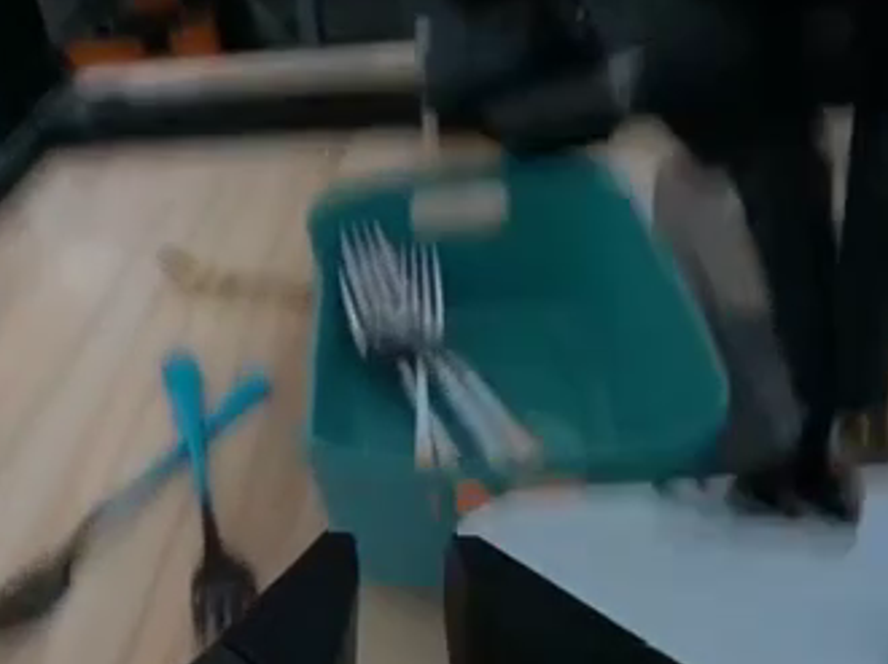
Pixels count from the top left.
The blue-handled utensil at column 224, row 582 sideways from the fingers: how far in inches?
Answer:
Left 2.1 inches.
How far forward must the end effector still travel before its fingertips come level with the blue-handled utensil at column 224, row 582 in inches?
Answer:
8.1 inches.
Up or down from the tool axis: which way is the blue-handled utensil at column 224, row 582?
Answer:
Down.
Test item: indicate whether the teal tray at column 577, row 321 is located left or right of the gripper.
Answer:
Right.
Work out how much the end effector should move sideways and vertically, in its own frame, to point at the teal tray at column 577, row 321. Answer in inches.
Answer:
Right 4.3 inches, down 1.6 inches.
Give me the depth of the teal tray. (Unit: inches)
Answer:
17.1 inches.
